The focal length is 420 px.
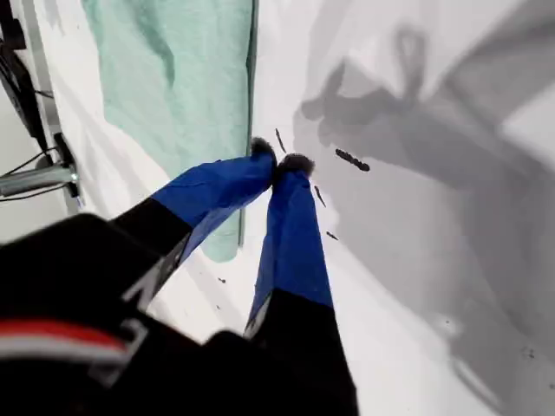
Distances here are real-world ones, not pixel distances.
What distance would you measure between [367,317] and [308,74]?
95 millimetres

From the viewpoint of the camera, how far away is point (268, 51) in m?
0.160

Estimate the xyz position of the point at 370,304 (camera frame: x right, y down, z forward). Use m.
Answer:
(0.037, 0.037, 0.164)

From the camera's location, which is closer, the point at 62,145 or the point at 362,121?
the point at 362,121

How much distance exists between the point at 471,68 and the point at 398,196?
4.4cm

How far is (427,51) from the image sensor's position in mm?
109

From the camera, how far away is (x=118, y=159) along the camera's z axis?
16.78 inches

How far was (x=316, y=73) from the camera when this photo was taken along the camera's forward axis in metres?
0.144

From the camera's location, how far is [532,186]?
100 mm

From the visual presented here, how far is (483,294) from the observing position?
4.74 inches

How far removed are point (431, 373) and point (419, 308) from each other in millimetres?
26

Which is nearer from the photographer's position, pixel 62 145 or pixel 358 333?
pixel 358 333

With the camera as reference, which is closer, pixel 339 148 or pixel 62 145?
pixel 339 148

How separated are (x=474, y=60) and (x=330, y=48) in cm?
4.8

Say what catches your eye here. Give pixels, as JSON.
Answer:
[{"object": "shirt", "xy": [174, 70]}]

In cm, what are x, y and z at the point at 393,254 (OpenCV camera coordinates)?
(4.0, 1.6, 14.4)

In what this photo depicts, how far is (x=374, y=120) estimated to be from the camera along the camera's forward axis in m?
0.130

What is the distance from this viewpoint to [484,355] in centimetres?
12.8
